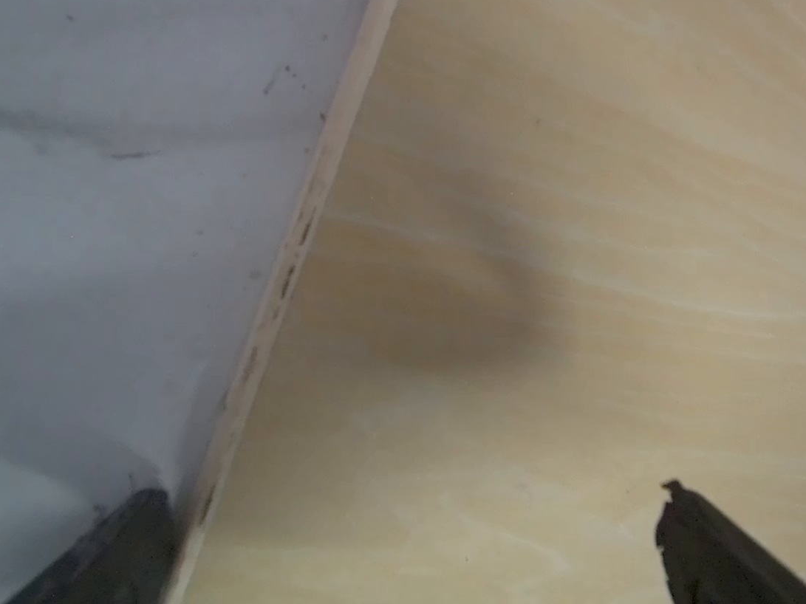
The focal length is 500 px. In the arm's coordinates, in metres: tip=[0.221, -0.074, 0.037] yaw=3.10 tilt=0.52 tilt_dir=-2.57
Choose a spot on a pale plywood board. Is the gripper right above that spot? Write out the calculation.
Pale plywood board: pixel (674, 246)
Spot straight below the gripper: (387, 459)
Error right in the image ≈ 0.081 m
Error up in the image ≈ 0.040 m
Image right, in the arm's axes = (cos(yaw), sin(yaw)) = (cos(3.10), sin(3.10)) = (-0.999, 0.042)
Image up, in the arm's axes = (-sin(yaw), cos(yaw)) = (-0.042, -0.999)
Move = error right × image right + error up × image up = 0.081 × (-0.999, 0.042) + 0.040 × (-0.042, -0.999) = (-0.083, -0.037) m
New position = tip + move = (0.221, -0.074) + (-0.083, -0.037) = (0.138, -0.111) m
Length of the move = √((-0.083)² + (-0.037)²) = 0.091 m
Lined up (within 0.02 m)? 0.091 ≥ 0.02, so no
